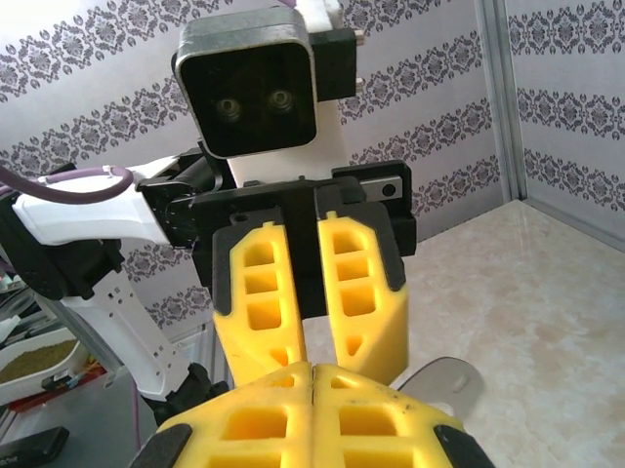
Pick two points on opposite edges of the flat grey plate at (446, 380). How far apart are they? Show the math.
Physical span ≈ 9.3 cm
Edges: (418, 369), (478, 398)
Span in the image = √((478 - 418)² + (398 - 369)²) = 67 px
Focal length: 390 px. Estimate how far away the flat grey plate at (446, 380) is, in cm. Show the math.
Depth = focal length · physical span / span in the image = 390 · 9.3 / 67 = 54.1 cm
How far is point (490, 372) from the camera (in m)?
0.539
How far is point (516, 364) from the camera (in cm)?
53.7
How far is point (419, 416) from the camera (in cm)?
6.6
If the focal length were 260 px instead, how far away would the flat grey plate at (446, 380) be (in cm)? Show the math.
Depth = focal length · physical span / span in the image = 260 · 9.3 / 67 = 36.1 cm
